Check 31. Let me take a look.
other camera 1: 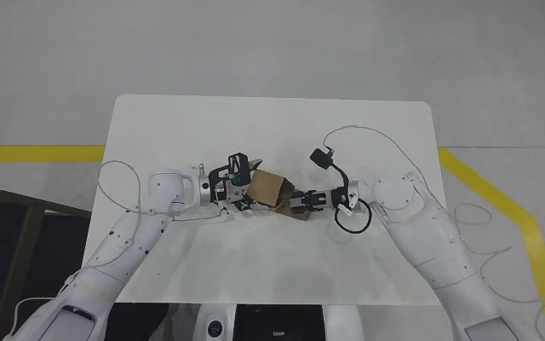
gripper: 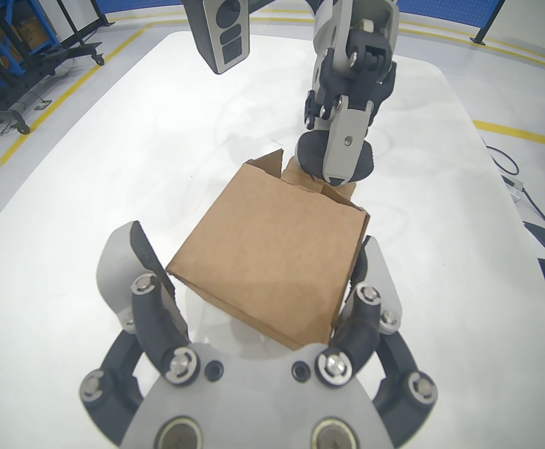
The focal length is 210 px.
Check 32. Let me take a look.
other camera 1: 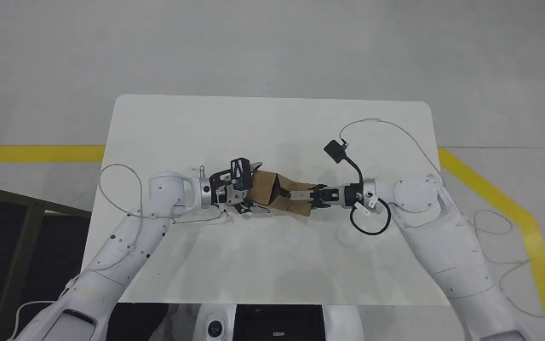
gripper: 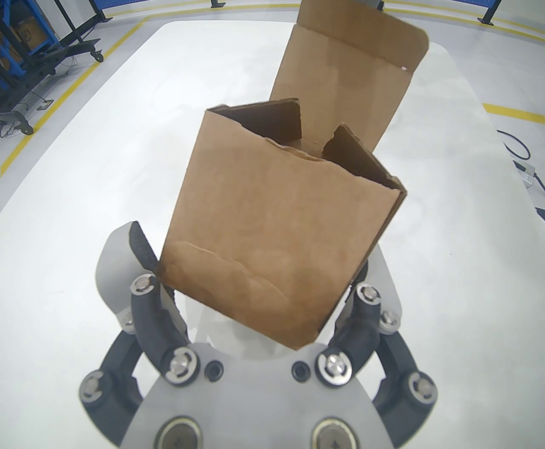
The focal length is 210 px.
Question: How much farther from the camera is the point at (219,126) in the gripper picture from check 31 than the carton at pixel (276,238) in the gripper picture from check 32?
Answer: 18.9 centimeters

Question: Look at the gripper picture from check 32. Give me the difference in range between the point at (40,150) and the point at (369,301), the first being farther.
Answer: About 114.0 centimeters

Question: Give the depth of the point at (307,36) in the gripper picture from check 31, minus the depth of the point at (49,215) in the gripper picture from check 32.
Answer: 167.2 centimeters

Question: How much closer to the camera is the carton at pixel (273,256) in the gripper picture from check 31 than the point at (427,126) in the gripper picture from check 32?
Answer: 15.1 centimeters

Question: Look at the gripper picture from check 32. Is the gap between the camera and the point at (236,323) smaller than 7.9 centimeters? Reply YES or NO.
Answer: NO

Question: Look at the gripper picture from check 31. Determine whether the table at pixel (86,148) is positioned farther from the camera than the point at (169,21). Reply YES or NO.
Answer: NO

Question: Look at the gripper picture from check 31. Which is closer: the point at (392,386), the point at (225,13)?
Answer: The point at (392,386)

